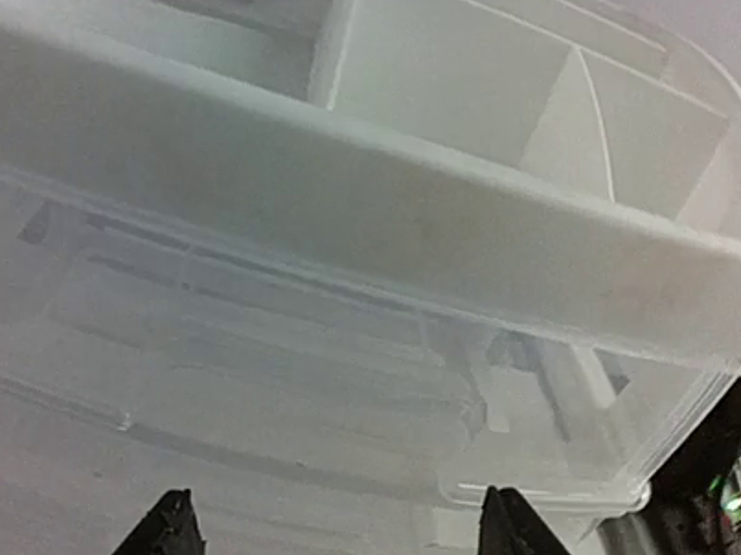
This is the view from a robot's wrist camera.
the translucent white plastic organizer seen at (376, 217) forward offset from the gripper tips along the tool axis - 0.04 m
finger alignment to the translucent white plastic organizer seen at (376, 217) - Right by 0.01 m and up by 0.04 m
